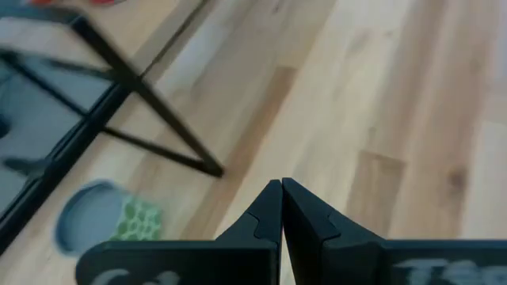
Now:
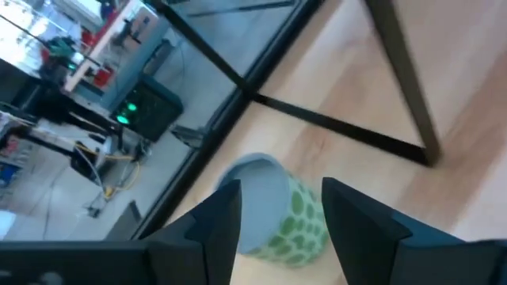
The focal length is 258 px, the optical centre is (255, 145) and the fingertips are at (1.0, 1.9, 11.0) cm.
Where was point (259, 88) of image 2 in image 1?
[106, 121]
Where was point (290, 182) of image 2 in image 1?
[124, 199]
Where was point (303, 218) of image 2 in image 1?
[136, 221]
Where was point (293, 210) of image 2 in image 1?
[126, 217]
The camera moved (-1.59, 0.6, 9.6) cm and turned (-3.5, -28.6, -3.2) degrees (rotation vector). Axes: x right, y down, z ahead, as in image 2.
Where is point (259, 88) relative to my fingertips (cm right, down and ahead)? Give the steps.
In image 1: (106, 121)
Lens distortion: small
With the camera's turn undone = (106, 121) rotated by (3.5, 28.6, 3.2) degrees = (250, 105)
Parallax in y = 105 - 88 = 17 px
Pixels from centre = 105 - 145 = -40 px
Depth = (focal length × move down - pixels from centre × move ahead) / parallax = (258 × 0.6 - (-40) × 9.6) / 17 = (154.8 - (-384)) / 17 = 538.8 / 17 = 31.7 cm
Right of the camera = (x - centre x) × depth / focal length = (259 - 255) × 31.7 / 258 = 0.5 cm
Down from the camera = (y - centre y) × depth / focal length = (88 - 145) × 31.7 / 258 = -7.0 cm
Offset = (right, down, depth) - fingertips = (0.5, -7.0, 31.7) - (1.0, 1.9, 11.0) = (-0.5, -8.9, 20.7) cm
Would closing now pinch that exact spot? no
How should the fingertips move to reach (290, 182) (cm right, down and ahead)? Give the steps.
In image 1: (124, 199)
Lens distortion: small
With the camera's turn undone = (124, 199) rotated by (3.5, 28.6, 3.2) degrees = (261, 174)
Parallax in x = 261 - 290 = -29 px
Pixels from centre = 261 - 255 = 6 px
Depth = (focal length × move right - pixels from centre × move ahead) / parallax = (258 × (-1.59) - 6 × 9.6) / (-29) = (-410.22 - 57.6) / (-29) = -467.82 / (-29) = 16.1 cm
Right of the camera = (x - centre x) × depth / focal length = (290 - 255) × 16.1 / 258 = 2.2 cm
Down from the camera = (y - centre y) × depth / focal length = (182 - 145) × 16.1 / 258 = 2.3 cm
Offset = (right, down, depth) - fingertips = (2.2, 2.3, 16.1) - (1.0, 1.9, 11.0) = (1.2, 0.4, 5.1) cm
Would closing now pinch that exact spot? no
